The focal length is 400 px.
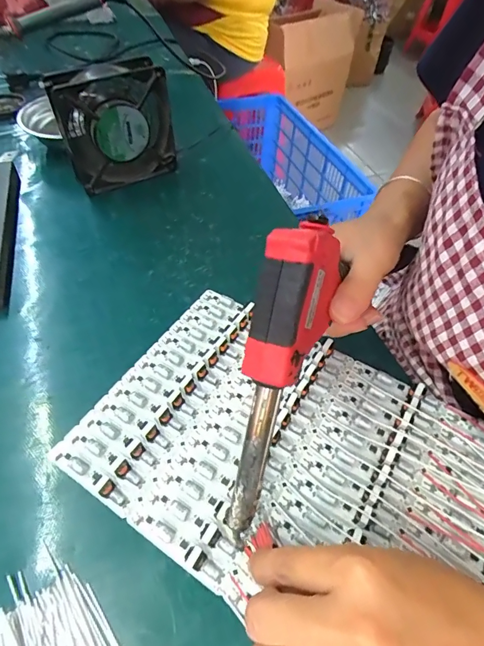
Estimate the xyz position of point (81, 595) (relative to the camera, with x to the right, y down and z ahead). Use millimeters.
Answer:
(-93, 158, 231)

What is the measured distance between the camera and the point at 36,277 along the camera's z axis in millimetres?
393

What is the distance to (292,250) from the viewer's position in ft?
0.67

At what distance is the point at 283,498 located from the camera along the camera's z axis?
265mm

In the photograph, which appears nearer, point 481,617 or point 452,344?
point 481,617

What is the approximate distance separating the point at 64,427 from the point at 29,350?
0.268ft

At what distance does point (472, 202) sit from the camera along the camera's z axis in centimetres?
21.5

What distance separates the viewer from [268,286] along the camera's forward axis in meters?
0.21

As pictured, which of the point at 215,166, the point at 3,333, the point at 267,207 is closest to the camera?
the point at 3,333

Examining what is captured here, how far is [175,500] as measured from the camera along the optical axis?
26.4cm

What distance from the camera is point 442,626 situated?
0.16 metres

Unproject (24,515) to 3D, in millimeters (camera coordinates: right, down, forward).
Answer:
(-141, 125, 259)

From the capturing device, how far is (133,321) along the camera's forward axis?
0.36 m

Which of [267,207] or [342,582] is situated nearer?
[342,582]

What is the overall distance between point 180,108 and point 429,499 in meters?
0.53

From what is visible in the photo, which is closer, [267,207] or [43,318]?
[43,318]

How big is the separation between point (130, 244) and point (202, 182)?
0.446 feet

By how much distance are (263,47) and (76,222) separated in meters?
1.15

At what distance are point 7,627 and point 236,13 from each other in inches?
52.98

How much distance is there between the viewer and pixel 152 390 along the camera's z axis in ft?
1.02

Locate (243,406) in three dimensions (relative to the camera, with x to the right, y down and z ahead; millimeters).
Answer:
(1, 64, 306)

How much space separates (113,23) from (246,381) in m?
0.92

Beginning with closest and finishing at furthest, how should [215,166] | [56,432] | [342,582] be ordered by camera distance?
[342,582] → [56,432] → [215,166]
